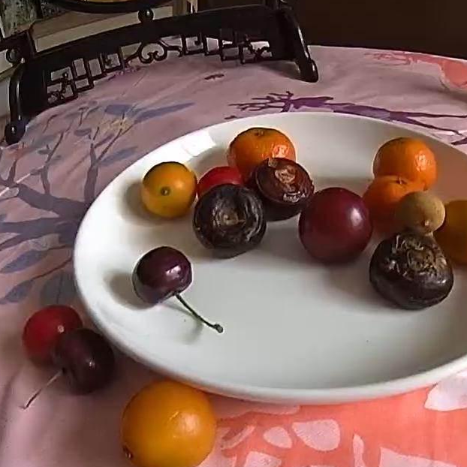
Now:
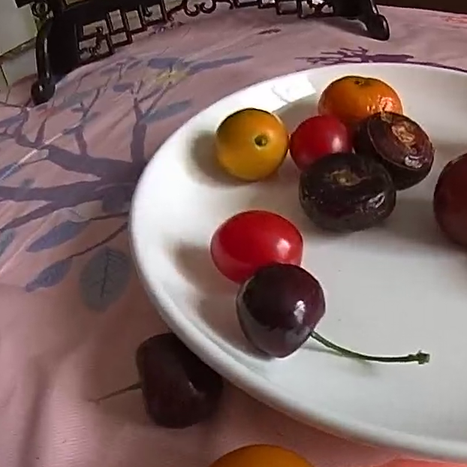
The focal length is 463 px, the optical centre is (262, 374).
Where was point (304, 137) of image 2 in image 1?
[206, 183]
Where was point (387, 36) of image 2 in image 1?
[316, 78]
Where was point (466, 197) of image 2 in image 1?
[321, 223]
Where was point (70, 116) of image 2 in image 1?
[38, 158]
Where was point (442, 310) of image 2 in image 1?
[298, 309]
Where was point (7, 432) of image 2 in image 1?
out of view
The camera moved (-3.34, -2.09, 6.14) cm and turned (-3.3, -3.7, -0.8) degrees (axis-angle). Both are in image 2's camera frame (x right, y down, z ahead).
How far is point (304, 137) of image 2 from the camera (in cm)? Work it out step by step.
In image 1: (206, 183)
Lens distortion: too large to triangulate
Depth: about 19.2 cm
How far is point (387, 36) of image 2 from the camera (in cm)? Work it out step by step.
In image 1: (316, 78)
Lens distortion: too large to triangulate
Depth: about 37.3 cm
